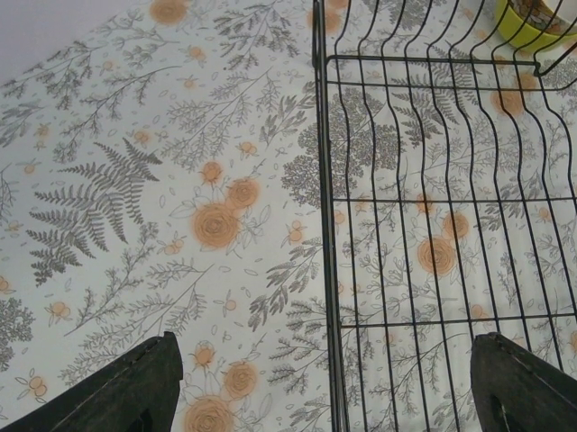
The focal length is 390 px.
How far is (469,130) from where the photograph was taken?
1.378ft

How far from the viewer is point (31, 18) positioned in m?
0.395

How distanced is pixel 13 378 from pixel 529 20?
628mm

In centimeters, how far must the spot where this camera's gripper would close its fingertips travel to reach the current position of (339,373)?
12.9

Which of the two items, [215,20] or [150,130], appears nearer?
[150,130]

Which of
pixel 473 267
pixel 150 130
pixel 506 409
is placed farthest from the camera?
pixel 150 130

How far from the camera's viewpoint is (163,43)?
44.3 cm

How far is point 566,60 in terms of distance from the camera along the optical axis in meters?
0.463

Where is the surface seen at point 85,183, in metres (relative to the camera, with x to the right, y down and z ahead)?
(-0.196, -0.032, 0.392)

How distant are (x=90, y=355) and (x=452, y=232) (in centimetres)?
35.6

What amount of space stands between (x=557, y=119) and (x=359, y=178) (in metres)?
0.259

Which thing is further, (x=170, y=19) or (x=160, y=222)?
(x=170, y=19)

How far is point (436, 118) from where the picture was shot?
43.0 cm

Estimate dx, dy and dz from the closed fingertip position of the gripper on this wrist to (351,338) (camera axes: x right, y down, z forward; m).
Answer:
(0.049, 0.079, 0.262)

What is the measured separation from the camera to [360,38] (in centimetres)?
45.8

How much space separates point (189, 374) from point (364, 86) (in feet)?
1.134

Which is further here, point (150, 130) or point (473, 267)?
point (150, 130)

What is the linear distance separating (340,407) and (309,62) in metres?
0.367

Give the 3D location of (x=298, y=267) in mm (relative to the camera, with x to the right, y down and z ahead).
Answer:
(11, 49, 374)

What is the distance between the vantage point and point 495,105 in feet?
1.439

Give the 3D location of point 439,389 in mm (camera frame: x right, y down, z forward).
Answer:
(138, 159, 346)

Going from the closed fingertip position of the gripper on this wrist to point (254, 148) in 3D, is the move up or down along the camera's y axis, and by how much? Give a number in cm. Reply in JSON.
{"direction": "up", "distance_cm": 10.4}

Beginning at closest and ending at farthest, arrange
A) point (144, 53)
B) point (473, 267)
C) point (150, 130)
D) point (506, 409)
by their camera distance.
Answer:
point (506, 409), point (473, 267), point (150, 130), point (144, 53)

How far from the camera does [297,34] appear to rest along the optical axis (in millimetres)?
456

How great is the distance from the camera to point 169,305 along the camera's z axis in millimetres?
360

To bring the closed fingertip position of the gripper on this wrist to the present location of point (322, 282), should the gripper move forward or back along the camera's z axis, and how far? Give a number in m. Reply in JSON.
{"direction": "forward", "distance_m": 0.276}

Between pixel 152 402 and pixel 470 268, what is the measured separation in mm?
365
